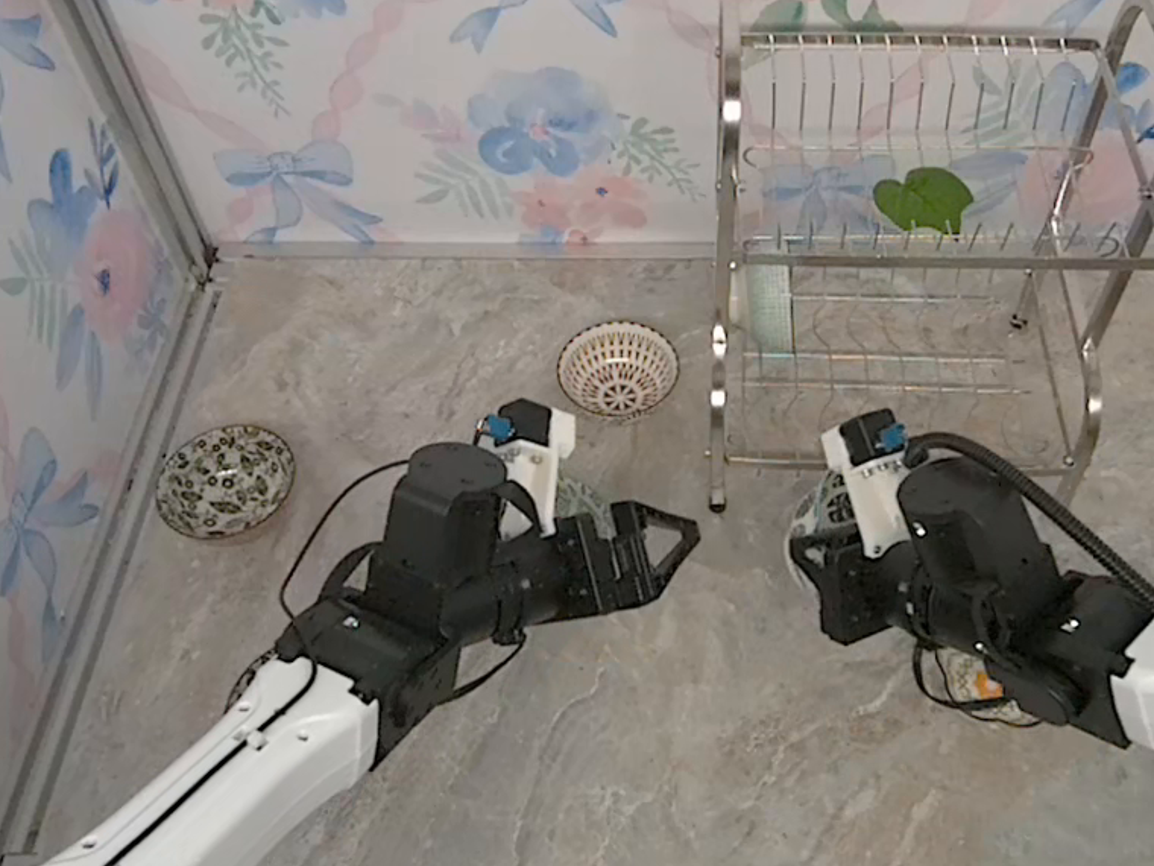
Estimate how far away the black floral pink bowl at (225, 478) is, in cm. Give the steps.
Edge pixels: (174, 529), (276, 427)
Actual span ≈ 12.2 cm
Span in the image = √((276 − 174)² + (529 − 427)²) = 144 px
Focal length ≈ 1130 px
Distance from the camera = focal length × actual span / span in the image = 1130 × 12.2 / 144 = 95.7 cm
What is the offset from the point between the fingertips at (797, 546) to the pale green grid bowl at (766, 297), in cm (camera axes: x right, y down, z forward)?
-0.9, -19.8, 18.4
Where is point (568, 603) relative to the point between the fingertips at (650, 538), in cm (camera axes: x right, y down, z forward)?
-5.1, 2.9, -8.7
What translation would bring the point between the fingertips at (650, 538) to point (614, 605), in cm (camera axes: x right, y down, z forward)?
-2.1, 2.7, -9.9
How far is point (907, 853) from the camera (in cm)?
84.3
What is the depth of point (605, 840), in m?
0.85
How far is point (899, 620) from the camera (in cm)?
72.6
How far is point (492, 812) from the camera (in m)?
0.86
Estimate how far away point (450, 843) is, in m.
0.85
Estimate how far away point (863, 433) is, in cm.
74.2
